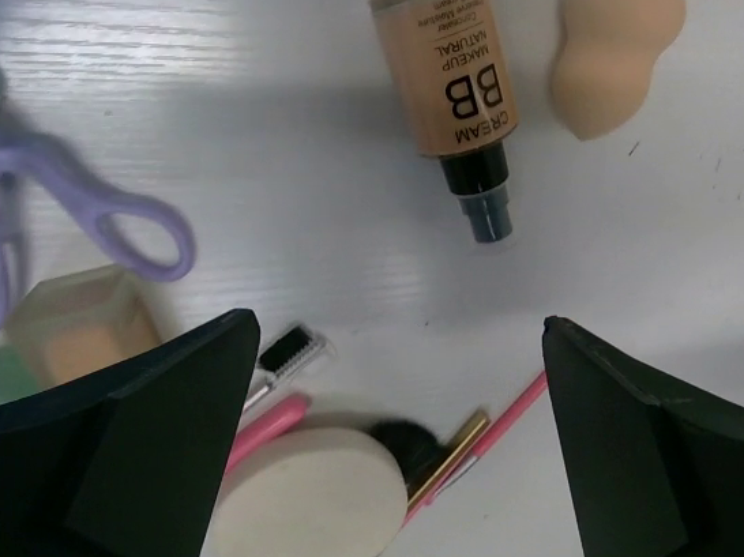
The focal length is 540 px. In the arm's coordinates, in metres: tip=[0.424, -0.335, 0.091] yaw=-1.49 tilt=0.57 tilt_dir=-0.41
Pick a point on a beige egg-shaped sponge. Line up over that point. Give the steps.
Beige egg-shaped sponge: at (623, 14)
Spot straight below the gripper: (354, 243)
Offset right in the picture: about 0.084 m
Offset up in the picture: about 0.082 m
Picture right, in the arm's axes = (cos(yaw), sin(yaw)) = (cos(-1.49), sin(-1.49)) = (0.081, -0.997)
Picture up, in the arm's axes = (-sin(yaw), cos(yaw)) = (0.997, 0.081)
Move = offset right * picture right + offset up * picture up = 0.084 * (0.081, -0.997) + 0.082 * (0.997, 0.081) = (0.089, -0.077) m
Target = tip + move = (0.424, -0.335) + (0.089, -0.077) = (0.513, -0.412) m
Length of the move = sqrt(0.089^2 + (-0.077)^2) = 0.118 m
Lined up before the move (within 0.02 m)? 0.118 >= 0.02, so no
